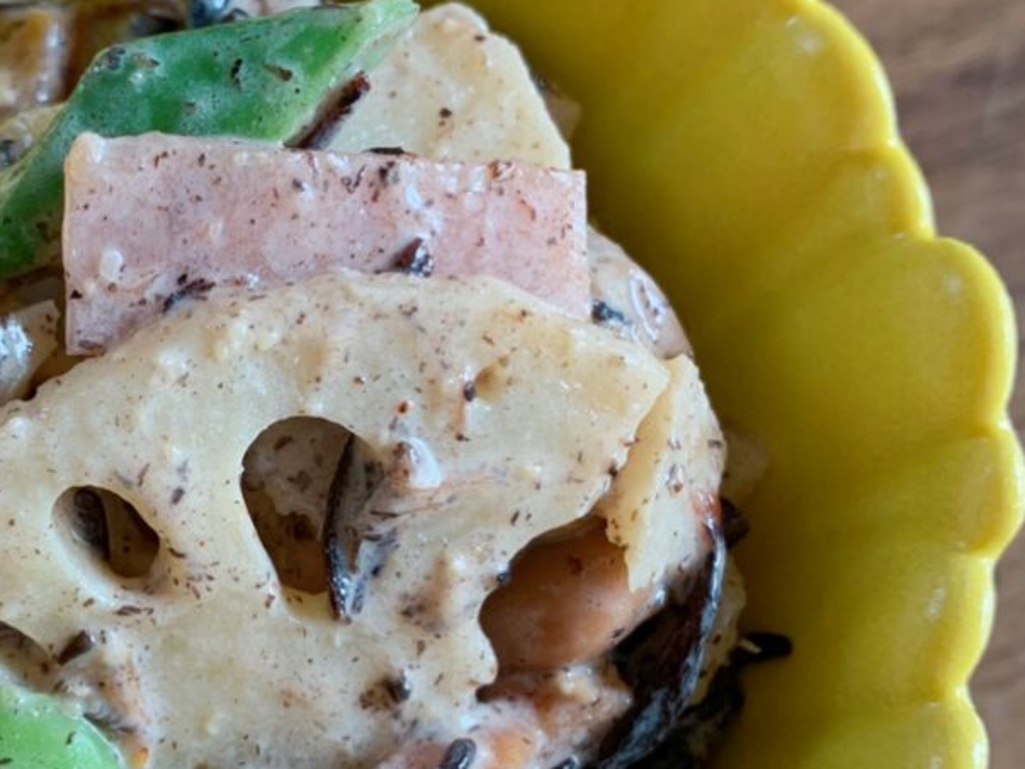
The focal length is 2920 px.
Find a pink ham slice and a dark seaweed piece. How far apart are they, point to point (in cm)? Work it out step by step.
Pink ham slice: pixel (300, 223), depth ≈ 14.3 cm
Dark seaweed piece: pixel (650, 715), depth ≈ 15.4 cm
Offset in the image plane ≈ 3.1 cm
Depth offset = 15.4 − 14.3 = 1.1 cm
Distance = √(offset in the image plane² + depth offset²) = √(3.1² + 1.1²) = 3.3 cm
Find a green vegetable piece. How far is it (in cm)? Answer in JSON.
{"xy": [170, 101], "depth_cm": 14.9}
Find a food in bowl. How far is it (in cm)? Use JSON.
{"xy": [179, 550], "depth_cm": 14.2}
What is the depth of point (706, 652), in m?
0.155
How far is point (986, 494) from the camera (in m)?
0.151
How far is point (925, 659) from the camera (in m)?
0.150
